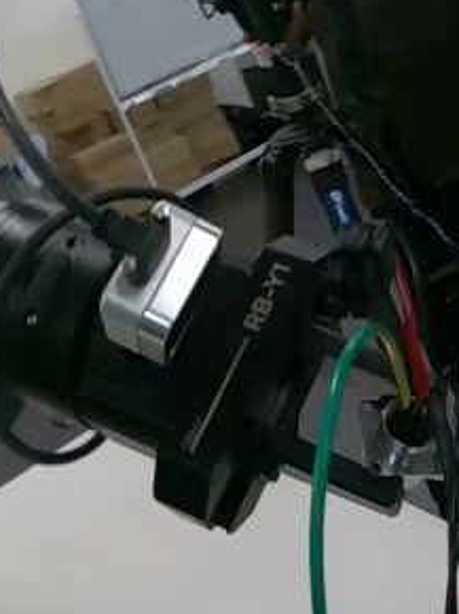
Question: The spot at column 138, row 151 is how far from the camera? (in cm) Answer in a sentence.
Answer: The spot at column 138, row 151 lies at roughly 512.0 centimeters from the camera.

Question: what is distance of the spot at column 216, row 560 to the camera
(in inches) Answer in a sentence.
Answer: The spot at column 216, row 560 lies at roughly 33.1 inches from the camera.

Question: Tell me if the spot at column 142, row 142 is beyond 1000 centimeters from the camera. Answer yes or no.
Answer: no

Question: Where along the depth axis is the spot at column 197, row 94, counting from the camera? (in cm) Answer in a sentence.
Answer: The estimated depth of the spot at column 197, row 94 from the camera is 525.4 centimeters.

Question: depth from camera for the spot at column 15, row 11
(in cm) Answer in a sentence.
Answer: The spot at column 15, row 11 sits 516.5 centimeters from the camera.

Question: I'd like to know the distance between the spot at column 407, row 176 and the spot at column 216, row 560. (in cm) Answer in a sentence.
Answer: Measured point to point, the spot at column 407, row 176 and the spot at column 216, row 560 are 49.5 centimeters apart.

